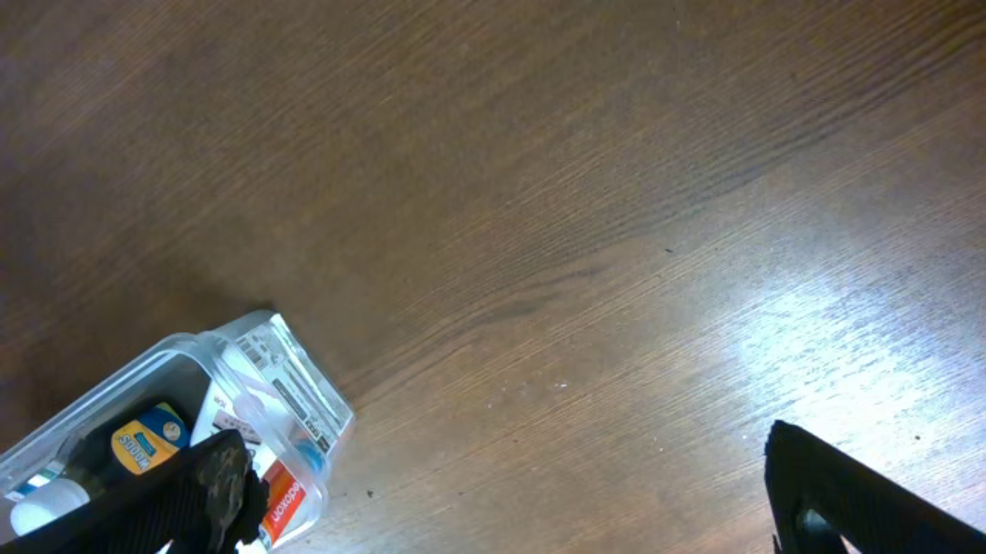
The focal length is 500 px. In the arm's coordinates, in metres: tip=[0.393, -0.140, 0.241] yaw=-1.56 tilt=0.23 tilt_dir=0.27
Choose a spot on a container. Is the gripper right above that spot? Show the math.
Container: pixel (248, 359)
Where the gripper would land: (513, 251)
Gap right in the image ≈ -0.155 m
Gap up in the image ≈ -0.055 m
Image right, in the arm's axes = (cos(yaw), sin(yaw)) = (cos(-1.56), sin(-1.56)) = (0.011, -1.000)
Image up, in the arm's axes = (-sin(yaw), cos(yaw)) = (1.000, 0.011)
Move = gap right × image right + gap up × image up = -0.155 × (0.011, -1.000) + (-0.055) × (1.000, 0.011) = (-0.057, 0.154) m
Target = tip + move = (0.393, -0.140) + (-0.057, 0.154) = (0.336, 0.014) m
Length of the move = √((-0.057)² + 0.154²) = 0.164 m
Lined up (within 0.02 m)? 0.164 ≥ 0.02, so no
